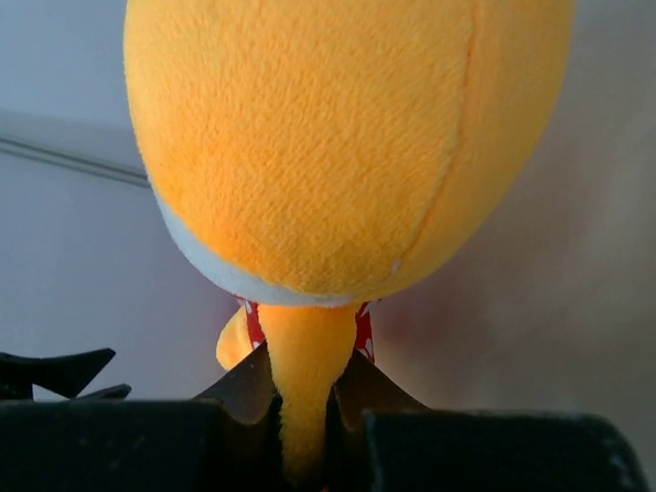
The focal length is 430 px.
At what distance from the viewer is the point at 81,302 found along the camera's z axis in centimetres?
86.2

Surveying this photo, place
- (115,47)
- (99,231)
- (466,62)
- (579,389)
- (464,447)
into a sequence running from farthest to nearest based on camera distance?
(99,231)
(115,47)
(579,389)
(466,62)
(464,447)

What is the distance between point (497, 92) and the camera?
67 millimetres

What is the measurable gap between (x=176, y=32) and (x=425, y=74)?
0.120 feet

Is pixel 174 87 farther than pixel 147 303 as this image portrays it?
No

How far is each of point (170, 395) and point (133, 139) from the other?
0.545 m

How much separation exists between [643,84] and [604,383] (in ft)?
0.273

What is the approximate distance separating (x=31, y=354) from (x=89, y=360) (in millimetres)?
389

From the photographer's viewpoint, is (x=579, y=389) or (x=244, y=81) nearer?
(x=244, y=81)

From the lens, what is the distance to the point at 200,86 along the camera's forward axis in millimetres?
63

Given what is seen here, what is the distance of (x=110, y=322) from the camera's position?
0.889 meters

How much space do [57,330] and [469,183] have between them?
958 mm

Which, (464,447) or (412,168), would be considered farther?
(412,168)

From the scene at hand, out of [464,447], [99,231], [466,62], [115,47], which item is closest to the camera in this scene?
[464,447]

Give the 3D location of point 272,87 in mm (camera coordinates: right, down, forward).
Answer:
(-8, -22, 61)

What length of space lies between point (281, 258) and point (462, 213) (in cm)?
3.2

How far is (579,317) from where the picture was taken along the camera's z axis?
124 mm

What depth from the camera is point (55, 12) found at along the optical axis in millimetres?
498

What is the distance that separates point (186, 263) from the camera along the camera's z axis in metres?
1.000

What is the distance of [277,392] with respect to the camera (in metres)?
0.078

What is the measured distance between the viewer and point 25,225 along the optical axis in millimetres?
827

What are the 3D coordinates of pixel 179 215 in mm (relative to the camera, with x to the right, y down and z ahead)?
(-25, -5, 71)

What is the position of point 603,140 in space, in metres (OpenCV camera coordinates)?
(0.081, -0.031, 0.127)
